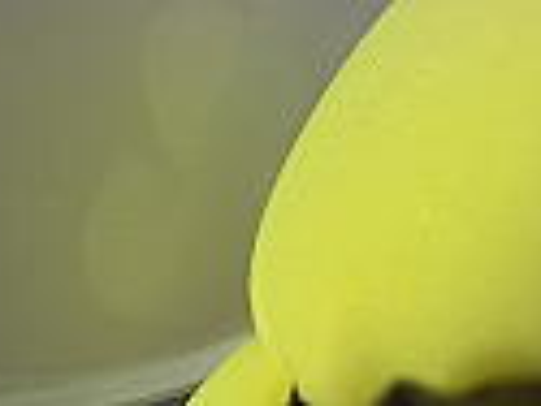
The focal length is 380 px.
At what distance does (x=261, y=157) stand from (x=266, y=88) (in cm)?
3.5

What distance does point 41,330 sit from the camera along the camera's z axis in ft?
0.606

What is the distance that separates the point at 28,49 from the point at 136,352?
15.3 centimetres

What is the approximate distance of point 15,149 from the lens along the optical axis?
0.526ft

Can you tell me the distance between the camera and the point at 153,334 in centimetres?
20.7

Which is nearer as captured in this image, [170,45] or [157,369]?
[170,45]

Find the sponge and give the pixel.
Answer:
(473, 218)

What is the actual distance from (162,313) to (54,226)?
0.070m

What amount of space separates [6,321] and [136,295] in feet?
0.186

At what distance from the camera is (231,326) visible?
0.222 m

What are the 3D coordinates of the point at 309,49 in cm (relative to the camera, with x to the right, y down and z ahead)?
(2.0, -7.7, 19.0)

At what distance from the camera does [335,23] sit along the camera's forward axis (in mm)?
189

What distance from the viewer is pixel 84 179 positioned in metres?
0.173

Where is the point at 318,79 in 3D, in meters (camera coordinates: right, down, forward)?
(0.025, -0.064, 0.195)

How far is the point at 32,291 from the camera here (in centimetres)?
17.9

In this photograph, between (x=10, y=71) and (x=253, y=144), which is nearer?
(x=10, y=71)

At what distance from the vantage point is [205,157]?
0.622 ft
